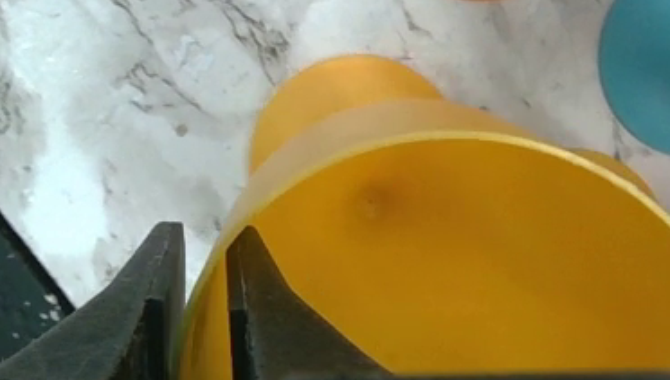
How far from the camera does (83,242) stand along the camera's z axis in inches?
10.80

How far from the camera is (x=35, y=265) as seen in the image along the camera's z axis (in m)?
0.28

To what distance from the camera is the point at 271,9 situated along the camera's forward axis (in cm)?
26.7

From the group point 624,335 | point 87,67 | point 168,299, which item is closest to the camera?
point 168,299

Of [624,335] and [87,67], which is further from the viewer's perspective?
[87,67]

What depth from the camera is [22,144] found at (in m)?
0.27

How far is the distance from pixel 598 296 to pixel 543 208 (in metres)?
0.02

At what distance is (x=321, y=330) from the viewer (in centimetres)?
9.4

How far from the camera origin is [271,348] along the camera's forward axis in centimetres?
8.7

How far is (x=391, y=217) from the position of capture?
0.20 m

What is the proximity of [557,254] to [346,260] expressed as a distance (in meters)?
0.05

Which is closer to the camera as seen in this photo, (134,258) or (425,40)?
(134,258)

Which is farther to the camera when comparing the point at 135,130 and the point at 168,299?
the point at 135,130

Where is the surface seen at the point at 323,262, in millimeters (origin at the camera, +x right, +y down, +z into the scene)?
(-4, 18, 200)

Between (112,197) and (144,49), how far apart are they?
0.05m

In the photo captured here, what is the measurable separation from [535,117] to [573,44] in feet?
0.09

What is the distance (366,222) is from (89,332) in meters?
0.12

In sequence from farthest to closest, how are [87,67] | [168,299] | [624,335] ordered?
[87,67], [624,335], [168,299]

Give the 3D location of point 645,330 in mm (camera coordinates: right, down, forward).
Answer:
(59, 27, 161)

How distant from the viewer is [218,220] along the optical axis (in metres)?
0.28

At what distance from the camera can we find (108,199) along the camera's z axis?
0.27 m

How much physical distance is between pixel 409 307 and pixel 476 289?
0.02 m

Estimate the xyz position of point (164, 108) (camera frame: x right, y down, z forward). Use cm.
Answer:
(-6.0, -2.8, 26.9)
